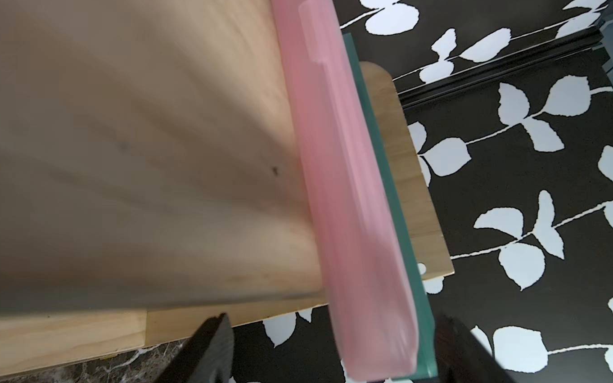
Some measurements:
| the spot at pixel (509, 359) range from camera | 543 mm. |
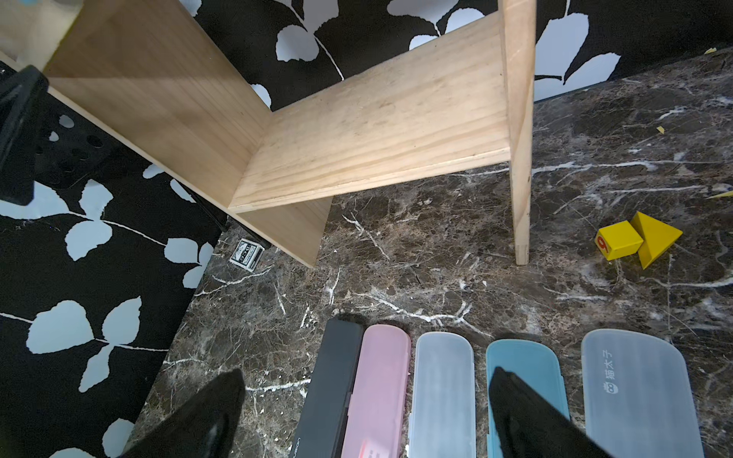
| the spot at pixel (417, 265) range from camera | 436 mm. |
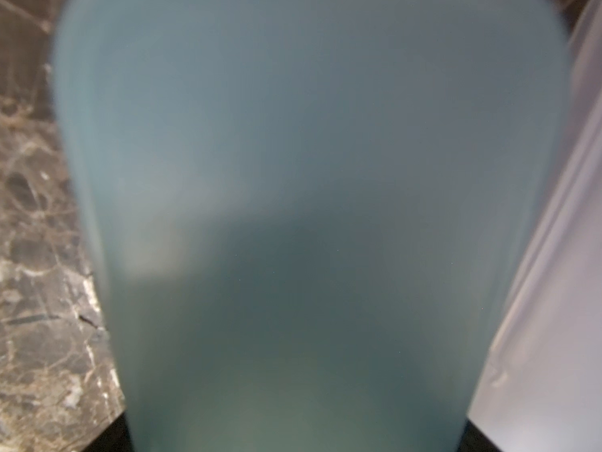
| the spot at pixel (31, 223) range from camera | 74 mm. |
